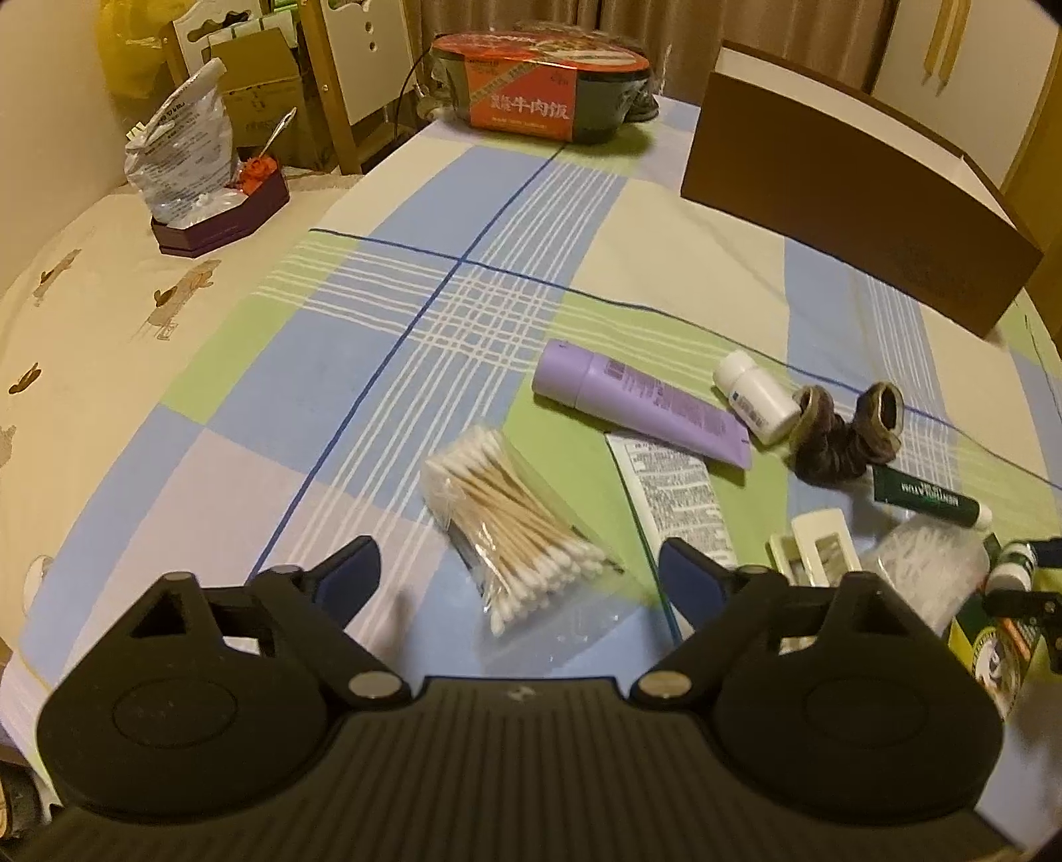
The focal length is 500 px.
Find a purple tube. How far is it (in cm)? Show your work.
Pixel: (595, 384)
Edges: (637, 431), (657, 379)
Span in the image = √((657 − 637)² + (431 − 379)²) = 56 px
True span ≈ 2.7 cm
Distance from the camera = focal length × true span ÷ span in the image = 500 × 2.7 ÷ 56 = 24.1 cm
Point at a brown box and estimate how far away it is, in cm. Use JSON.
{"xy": [798, 154], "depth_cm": 29.6}
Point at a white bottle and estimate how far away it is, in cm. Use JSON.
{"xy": [754, 393], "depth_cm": 22.9}
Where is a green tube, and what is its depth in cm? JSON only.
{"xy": [897, 489], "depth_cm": 18.0}
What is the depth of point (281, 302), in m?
0.28
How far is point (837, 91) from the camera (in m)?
0.39
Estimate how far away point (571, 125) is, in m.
0.39
